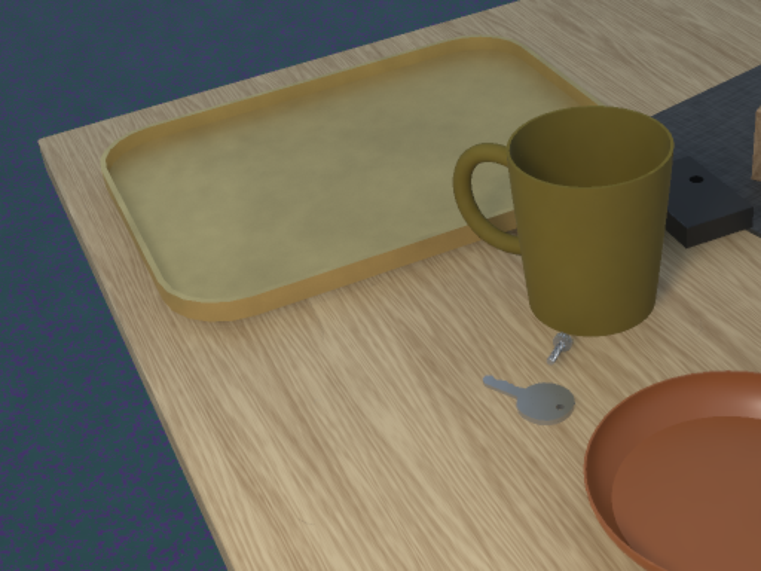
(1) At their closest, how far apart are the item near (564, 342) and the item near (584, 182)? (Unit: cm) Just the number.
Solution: 1
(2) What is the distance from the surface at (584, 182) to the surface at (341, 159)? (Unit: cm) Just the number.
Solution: 19
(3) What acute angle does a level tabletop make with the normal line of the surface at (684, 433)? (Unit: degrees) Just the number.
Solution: 90
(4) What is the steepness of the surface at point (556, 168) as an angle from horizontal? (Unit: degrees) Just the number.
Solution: 86
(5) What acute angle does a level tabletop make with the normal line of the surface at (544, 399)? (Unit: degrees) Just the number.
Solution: 90
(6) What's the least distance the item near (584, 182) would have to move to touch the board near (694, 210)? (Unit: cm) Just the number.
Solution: 3
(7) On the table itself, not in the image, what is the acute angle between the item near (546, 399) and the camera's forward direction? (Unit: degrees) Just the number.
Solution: 66
